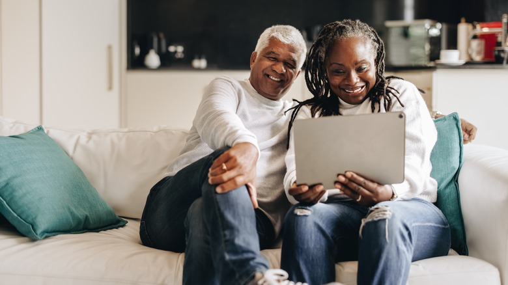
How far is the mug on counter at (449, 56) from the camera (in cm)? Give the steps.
Edges: (439, 55), (459, 55)
Actual size ~ 12.9 cm
Size in the image = 459 - 439 = 20 px
Focal length ~ 580 px
Distance = focal length * actual size / size in the image = 580 * 12.9 / 20 = 374.1 cm
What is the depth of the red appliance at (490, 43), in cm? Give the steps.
Edges: (489, 22), (489, 61)
Actual size ~ 28.6 cm
Size in the image = 61 - 22 = 39 px
Distance = focal length * actual size / size in the image = 580 * 28.6 / 39 = 425.3 cm
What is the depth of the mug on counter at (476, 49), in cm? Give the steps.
Edges: (476, 38), (476, 61)
Actual size ~ 16.5 cm
Size in the image = 61 - 38 = 23 px
Distance = focal length * actual size / size in the image = 580 * 16.5 / 23 = 416.1 cm
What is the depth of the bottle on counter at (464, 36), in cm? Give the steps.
Edges: (464, 18), (464, 61)
Actual size ~ 32.6 cm
Size in the image = 61 - 18 = 43 px
Distance = focal length * actual size / size in the image = 580 * 32.6 / 43 = 439.7 cm
